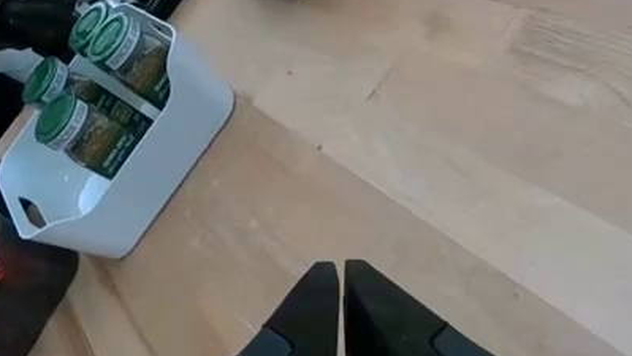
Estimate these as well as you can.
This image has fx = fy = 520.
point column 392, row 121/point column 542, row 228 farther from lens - Point column 392, row 121
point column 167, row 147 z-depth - 40 cm
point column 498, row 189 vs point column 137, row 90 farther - Point column 137, row 90
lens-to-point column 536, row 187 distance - 27 cm
